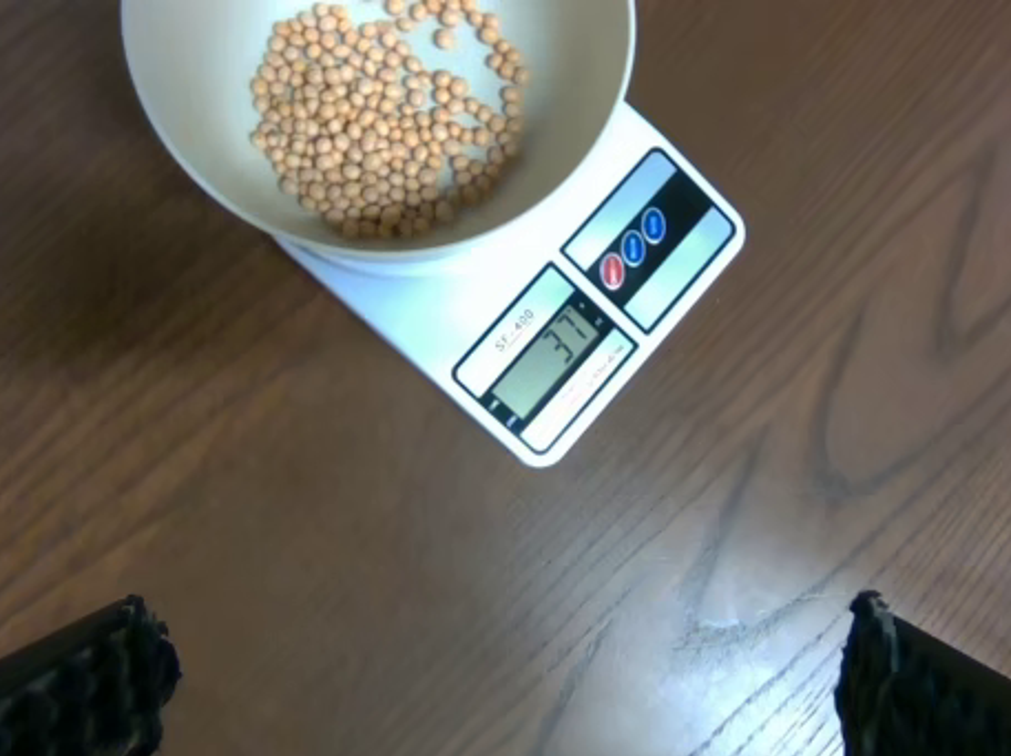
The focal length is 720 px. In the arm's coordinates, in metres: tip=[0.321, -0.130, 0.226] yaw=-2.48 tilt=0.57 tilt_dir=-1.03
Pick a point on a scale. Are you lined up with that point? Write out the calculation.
Scale: at (534, 328)
Where the gripper would land: (467, 529)
Offset right in the image ≈ 0.027 m
Offset up in the image ≈ 0.089 m
Image right, in the arm's axes = (cos(yaw), sin(yaw)) = (cos(-2.48), sin(-2.48)) = (-0.789, -0.614)
Image up, in the arm's axes = (-sin(yaw), cos(yaw)) = (0.614, -0.789)
Move = offset right × image right + offset up × image up = 0.027 × (-0.789, -0.614) + 0.089 × (0.614, -0.789) = (0.033, -0.087) m
Goal = tip + move = (0.321, -0.130) + (0.033, -0.087) = (0.354, -0.217) m
Length of the move = √(0.033² + (-0.087)²) = 0.093 m
Lined up (within 0.02 m)? 0.093 ≥ 0.02, so no
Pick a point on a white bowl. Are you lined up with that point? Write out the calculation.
White bowl: at (193, 40)
Where the gripper would land: (467, 529)
Offset right in the image ≈ -0.102 m
Offset up in the image ≈ 0.177 m
Image right, in the arm's axes = (cos(yaw), sin(yaw)) = (cos(-2.48), sin(-2.48)) = (-0.789, -0.614)
Image up, in the arm's axes = (-sin(yaw), cos(yaw)) = (0.614, -0.789)
Move = offset right × image right + offset up × image up = -0.102 × (-0.789, -0.614) + 0.177 × (0.614, -0.789) = (0.189, -0.077) m
Goal = tip + move = (0.321, -0.130) + (0.189, -0.077) = (0.510, -0.207) m
Length of the move = √(0.189² + (-0.077)²) = 0.204 m
Lined up (within 0.02 m)? 0.204 ≥ 0.02, so no
